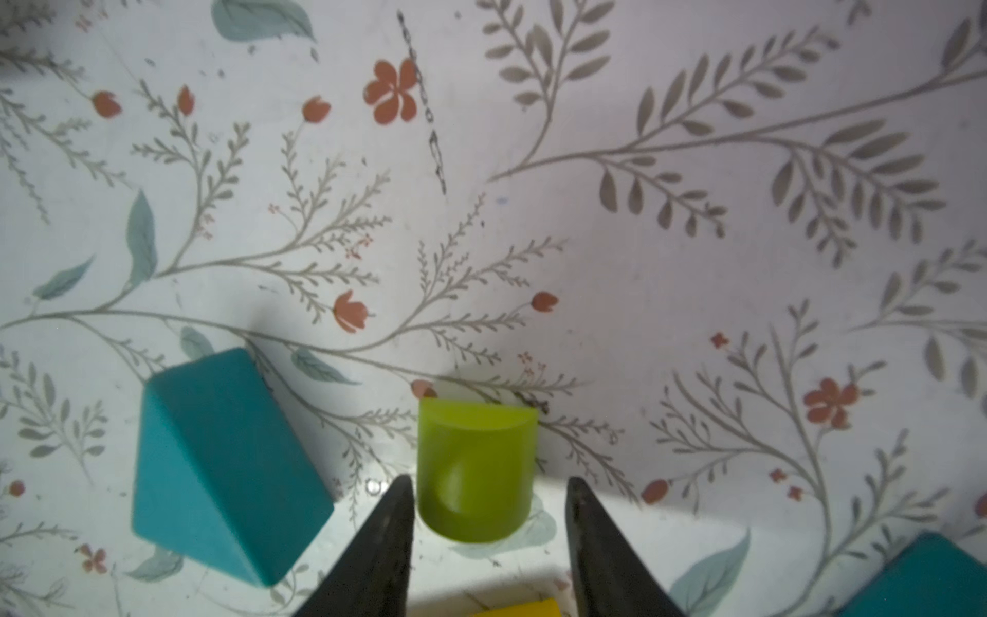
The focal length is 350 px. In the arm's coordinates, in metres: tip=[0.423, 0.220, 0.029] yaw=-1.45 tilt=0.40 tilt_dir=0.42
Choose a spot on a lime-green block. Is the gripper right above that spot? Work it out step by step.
Lime-green block: pixel (476, 465)
Going straight down, the gripper lands at: (491, 499)
Error right in the image ≈ -0.002 m
Error up in the image ≈ 0.014 m
Image right, in the arm's axes = (cos(yaw), sin(yaw)) = (cos(-1.45), sin(-1.45)) = (0.121, -0.993)
Image up, in the arm's axes = (-sin(yaw), cos(yaw)) = (0.993, 0.121)
Move = error right × image right + error up × image up = -0.002 × (0.121, -0.993) + 0.014 × (0.993, 0.121) = (0.014, 0.004) m
Goal = tip + move = (0.423, 0.220) + (0.014, 0.004) = (0.437, 0.224) m
Distance to move = √(0.014² + 0.004²) = 0.015 m
Lined up (within 0.02 m)? 0.015 < 0.02, so yes
